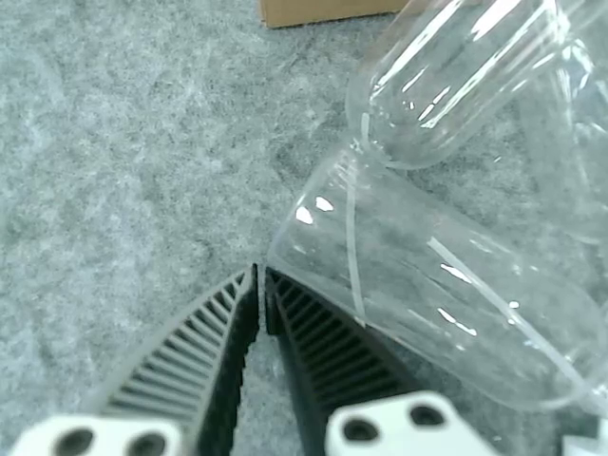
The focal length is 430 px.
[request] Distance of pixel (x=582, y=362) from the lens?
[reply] 130 mm.
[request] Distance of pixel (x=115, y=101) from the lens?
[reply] 168 mm.
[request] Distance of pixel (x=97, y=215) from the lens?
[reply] 163 mm.
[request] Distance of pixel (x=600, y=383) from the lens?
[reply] 129 mm.
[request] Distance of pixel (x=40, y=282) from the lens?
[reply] 160 mm.
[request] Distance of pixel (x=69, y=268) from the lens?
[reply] 160 mm.
